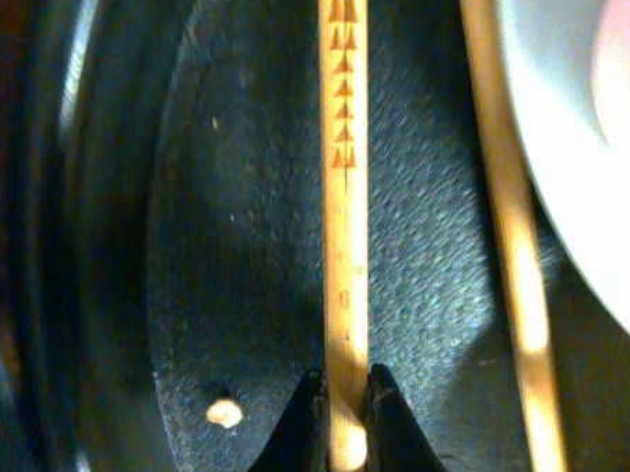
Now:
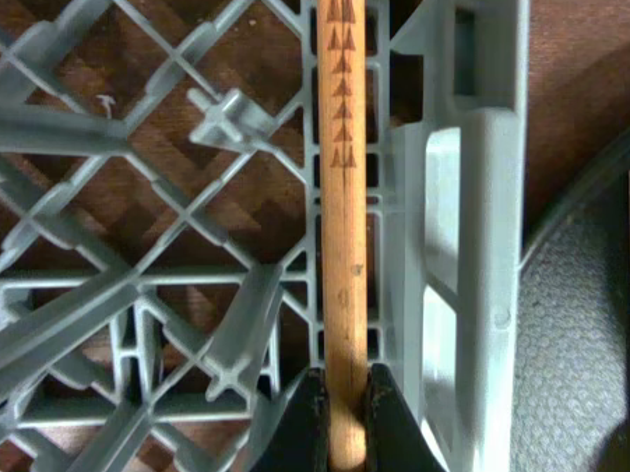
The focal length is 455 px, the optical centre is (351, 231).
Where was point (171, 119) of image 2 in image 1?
out of view
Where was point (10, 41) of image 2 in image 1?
out of view
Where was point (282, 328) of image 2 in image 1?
out of view
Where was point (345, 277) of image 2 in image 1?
moved
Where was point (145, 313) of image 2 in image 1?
out of view
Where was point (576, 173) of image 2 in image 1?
out of view
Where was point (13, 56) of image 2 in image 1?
out of view
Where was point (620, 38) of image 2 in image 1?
out of view
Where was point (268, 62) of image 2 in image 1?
out of view
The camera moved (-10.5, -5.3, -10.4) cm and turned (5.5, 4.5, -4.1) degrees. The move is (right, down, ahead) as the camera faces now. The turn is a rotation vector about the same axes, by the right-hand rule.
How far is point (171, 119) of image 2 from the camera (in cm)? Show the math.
Same point in image 1: out of view, so can't triangulate
Estimated depth ≈ 17.3 cm
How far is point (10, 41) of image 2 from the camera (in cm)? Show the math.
Same point in image 1: out of view, so can't triangulate
Estimated depth ≈ 15.9 cm
